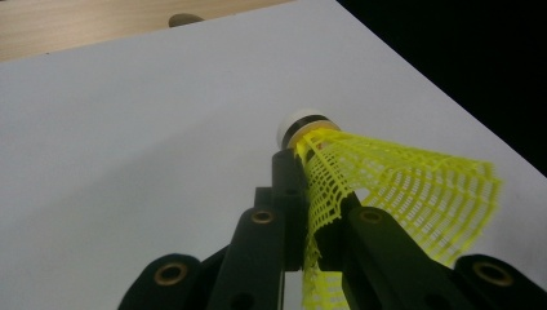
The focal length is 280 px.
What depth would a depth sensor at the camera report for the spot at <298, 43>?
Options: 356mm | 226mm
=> 356mm
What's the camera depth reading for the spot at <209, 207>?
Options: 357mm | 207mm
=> 207mm
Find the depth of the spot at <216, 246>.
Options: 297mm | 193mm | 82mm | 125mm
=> 193mm
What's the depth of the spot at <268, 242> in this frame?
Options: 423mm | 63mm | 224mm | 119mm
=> 63mm
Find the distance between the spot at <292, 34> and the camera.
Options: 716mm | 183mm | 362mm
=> 362mm
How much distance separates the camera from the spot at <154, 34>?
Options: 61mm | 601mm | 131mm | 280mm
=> 280mm
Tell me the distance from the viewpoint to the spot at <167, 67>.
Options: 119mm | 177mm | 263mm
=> 263mm
